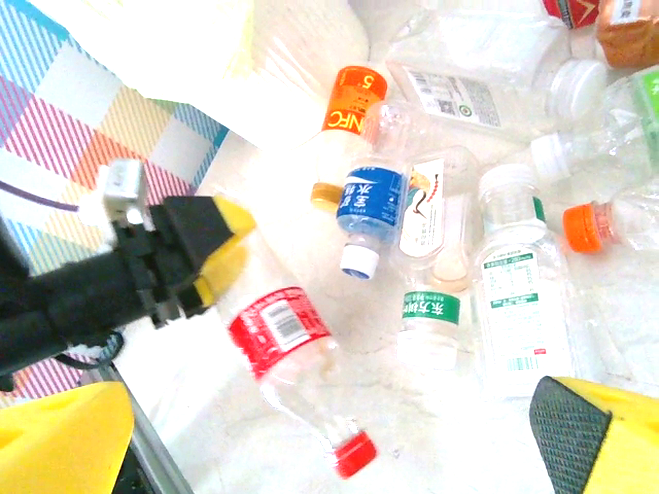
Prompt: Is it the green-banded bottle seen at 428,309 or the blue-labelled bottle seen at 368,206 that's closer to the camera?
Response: The green-banded bottle.

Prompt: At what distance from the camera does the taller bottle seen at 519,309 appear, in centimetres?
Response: About 22.8 cm.

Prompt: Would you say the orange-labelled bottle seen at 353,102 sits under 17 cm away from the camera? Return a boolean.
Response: False

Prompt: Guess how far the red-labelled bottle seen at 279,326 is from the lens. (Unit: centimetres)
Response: About 27.3 cm.

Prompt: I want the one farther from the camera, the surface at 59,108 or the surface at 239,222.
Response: The surface at 59,108.

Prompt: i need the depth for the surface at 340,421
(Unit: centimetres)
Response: About 26.4 cm.

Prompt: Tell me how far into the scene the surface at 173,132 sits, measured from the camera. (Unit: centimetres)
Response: About 70.3 cm.

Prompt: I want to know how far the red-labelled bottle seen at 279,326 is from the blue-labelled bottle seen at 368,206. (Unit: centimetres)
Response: About 12.6 cm.

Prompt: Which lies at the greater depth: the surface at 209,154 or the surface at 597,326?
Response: The surface at 209,154.

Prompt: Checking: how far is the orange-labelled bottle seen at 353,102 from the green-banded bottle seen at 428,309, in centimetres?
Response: About 23.7 cm.

